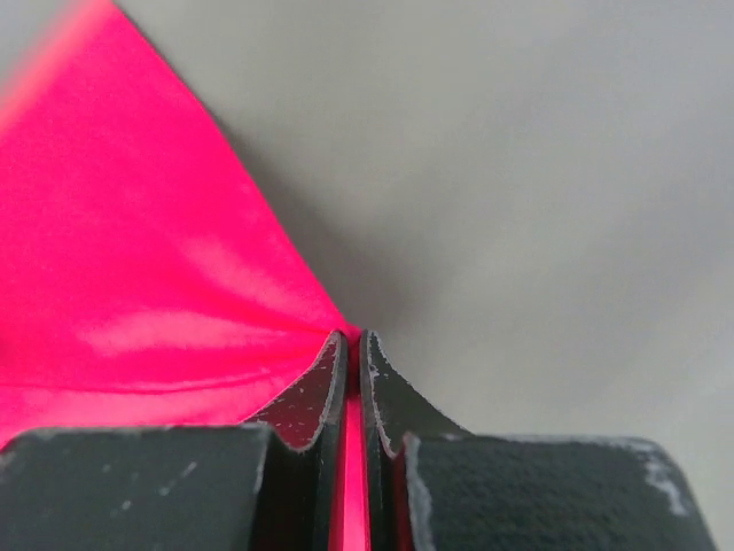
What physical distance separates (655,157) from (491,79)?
0.254 feet

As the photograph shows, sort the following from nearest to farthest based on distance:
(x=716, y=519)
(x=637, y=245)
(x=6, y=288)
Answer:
(x=6, y=288) < (x=637, y=245) < (x=716, y=519)

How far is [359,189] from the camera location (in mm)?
192

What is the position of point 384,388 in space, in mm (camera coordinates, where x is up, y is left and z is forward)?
(-23, -4, 94)

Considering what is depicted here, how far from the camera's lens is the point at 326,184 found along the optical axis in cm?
19.2

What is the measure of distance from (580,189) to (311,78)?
0.123m

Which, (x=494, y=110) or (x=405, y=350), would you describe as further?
(x=405, y=350)

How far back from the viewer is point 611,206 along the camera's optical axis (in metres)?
0.192

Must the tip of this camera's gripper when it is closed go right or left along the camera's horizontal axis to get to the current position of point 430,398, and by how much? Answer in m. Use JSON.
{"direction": "right", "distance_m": 0.034}

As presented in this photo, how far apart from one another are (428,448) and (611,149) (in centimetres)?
19.5

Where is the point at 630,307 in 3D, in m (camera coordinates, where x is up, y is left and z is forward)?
(-0.013, -0.119, 0.202)

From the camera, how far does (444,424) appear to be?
0.260 feet

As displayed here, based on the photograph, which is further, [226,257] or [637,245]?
[637,245]

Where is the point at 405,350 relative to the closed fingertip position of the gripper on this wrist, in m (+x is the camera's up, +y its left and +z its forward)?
(-0.013, -0.021, 0.058)

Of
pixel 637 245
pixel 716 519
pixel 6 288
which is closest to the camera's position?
pixel 6 288

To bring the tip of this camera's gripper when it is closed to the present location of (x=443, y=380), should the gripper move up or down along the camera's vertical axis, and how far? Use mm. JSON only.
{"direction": "down", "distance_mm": 27}

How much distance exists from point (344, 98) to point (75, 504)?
17.9cm

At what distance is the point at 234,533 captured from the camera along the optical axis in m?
0.029

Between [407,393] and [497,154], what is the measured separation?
130 mm

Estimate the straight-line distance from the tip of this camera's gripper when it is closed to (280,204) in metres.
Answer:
0.076

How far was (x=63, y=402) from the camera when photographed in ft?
0.594

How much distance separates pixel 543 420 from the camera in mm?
214

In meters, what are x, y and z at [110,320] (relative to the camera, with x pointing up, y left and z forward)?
(-0.016, 0.102, 0.177)

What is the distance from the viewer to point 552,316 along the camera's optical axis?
203 millimetres

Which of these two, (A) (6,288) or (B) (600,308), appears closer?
(A) (6,288)

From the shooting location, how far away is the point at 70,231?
17.3 cm

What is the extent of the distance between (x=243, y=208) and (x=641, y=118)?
16.8 centimetres
